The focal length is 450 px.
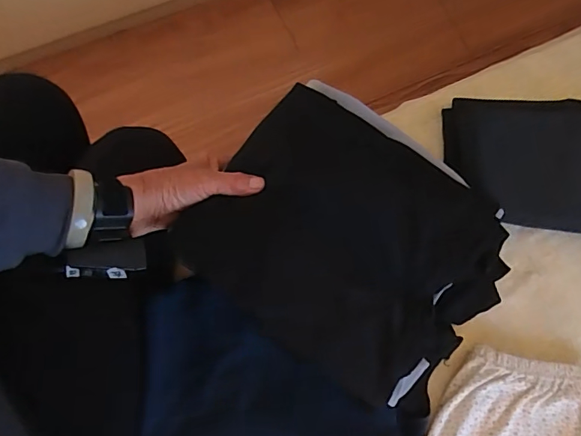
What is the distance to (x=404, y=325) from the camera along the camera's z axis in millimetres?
440

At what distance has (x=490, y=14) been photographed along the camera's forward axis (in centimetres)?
121.5

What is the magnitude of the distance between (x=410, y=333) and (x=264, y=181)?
215 millimetres

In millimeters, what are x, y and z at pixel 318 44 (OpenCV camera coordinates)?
(78, -479, 1248)

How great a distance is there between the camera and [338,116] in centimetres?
51.4

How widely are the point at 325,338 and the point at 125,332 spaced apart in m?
0.204

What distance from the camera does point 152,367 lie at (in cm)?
48.2

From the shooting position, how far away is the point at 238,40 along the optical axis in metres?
1.197

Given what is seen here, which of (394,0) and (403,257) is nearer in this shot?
(403,257)

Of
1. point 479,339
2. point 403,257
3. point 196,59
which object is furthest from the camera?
point 196,59

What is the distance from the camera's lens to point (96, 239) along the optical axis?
439 mm

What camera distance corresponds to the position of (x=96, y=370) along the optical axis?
470mm

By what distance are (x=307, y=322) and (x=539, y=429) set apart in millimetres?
288

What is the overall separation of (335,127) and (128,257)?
25.5cm

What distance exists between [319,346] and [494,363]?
200 mm

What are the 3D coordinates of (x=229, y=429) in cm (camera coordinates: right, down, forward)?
(-6.4, 22.2, 48.1)

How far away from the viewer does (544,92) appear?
0.592 metres

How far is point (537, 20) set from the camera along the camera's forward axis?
120.3cm

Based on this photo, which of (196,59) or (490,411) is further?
(196,59)

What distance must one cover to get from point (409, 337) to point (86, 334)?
0.321m

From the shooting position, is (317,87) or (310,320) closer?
(310,320)

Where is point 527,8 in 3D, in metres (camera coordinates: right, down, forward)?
(0.645, -0.570, 1.204)

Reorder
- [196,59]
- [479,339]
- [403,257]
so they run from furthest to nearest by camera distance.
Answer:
[196,59]
[479,339]
[403,257]
